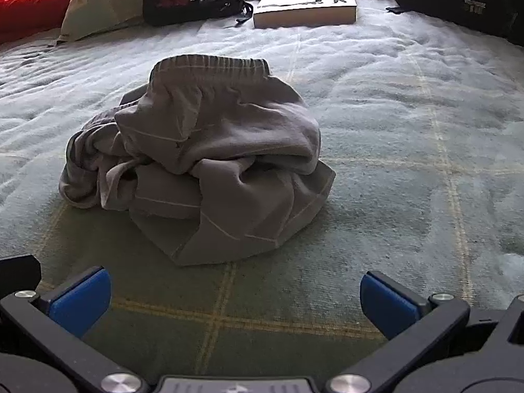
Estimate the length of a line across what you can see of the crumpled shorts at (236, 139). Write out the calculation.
Real size ~ 15.2 cm
Opposite edges: (136, 225), (295, 90)
Apparent size = sqrt((295 - 136)**2 + (225 - 90)**2) = 209 px
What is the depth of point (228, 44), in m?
0.588
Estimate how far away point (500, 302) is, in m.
0.200
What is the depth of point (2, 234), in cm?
29.7
